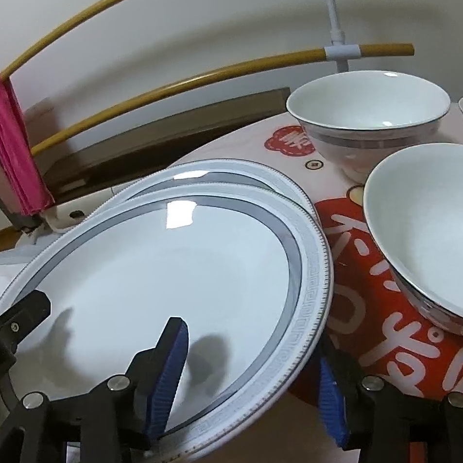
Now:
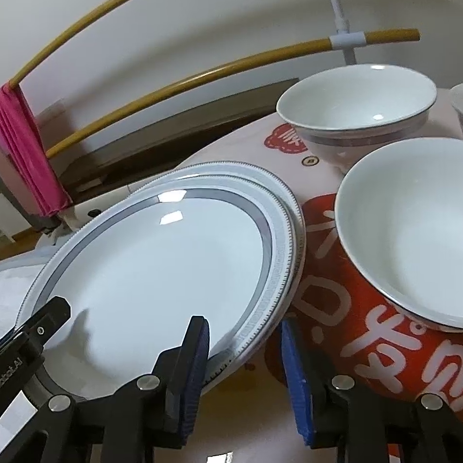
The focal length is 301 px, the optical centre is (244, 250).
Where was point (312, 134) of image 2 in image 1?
[324, 133]
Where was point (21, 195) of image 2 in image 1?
[4, 192]
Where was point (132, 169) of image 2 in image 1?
[117, 171]
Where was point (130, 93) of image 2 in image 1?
[120, 94]
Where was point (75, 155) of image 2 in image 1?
[60, 154]
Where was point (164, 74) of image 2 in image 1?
[155, 76]
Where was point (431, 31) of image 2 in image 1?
[425, 46]
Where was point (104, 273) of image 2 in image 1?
[92, 272]
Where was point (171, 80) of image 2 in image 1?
[161, 83]
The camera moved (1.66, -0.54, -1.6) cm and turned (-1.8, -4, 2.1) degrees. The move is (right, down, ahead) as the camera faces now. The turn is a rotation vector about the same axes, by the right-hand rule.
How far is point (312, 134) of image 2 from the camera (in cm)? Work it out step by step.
Match in image 1: (324, 133)
Lens distortion: too large to triangulate
Depth ≈ 18.7 cm
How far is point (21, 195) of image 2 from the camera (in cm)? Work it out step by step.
Match in image 1: (4, 192)
Lens distortion: too large to triangulate
Depth ≈ 147.9 cm
